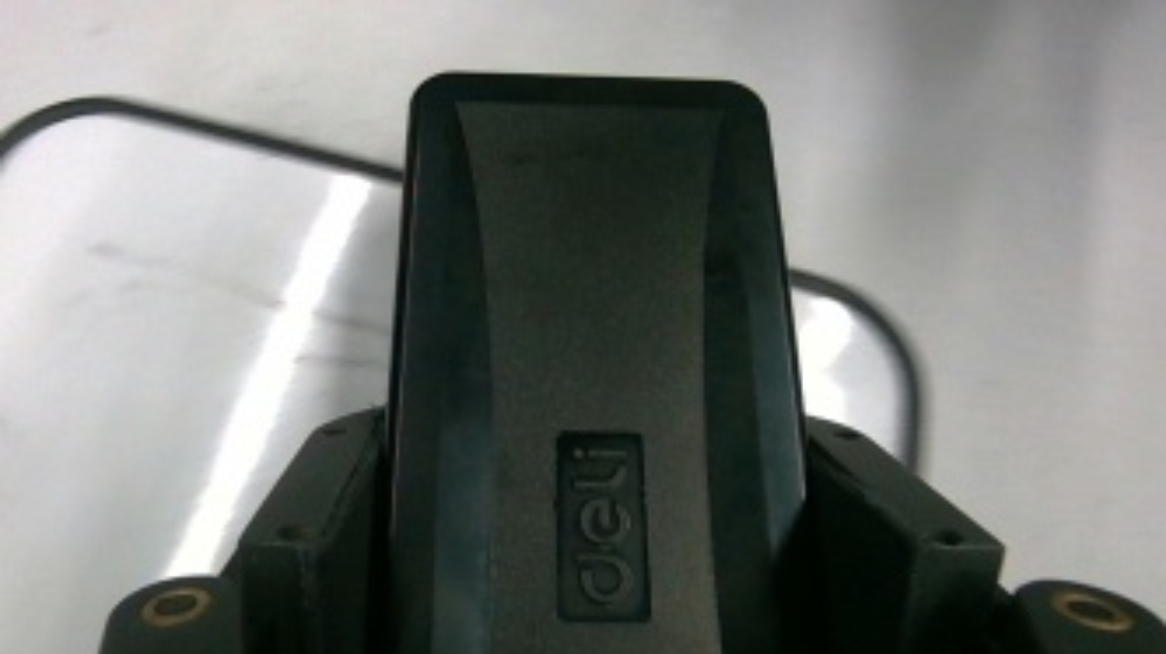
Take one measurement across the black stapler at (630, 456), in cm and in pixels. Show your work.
Real size ≈ 4.3 cm
Opposite edges: (390, 456), (803, 456)
Size in pixels = 803 - 390 = 413 px
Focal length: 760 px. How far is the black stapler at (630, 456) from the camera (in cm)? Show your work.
Distance = focal length · real size / size in pixels = 760 · 4.3 / 413 = 7.9 cm
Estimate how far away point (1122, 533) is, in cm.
12.0
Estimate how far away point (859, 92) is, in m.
0.146
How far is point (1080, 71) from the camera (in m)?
0.150
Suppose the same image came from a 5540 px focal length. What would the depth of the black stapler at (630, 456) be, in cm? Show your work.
Distance = focal length · real size / size in pixels = 5540 · 4.3 / 413 = 57.7 cm
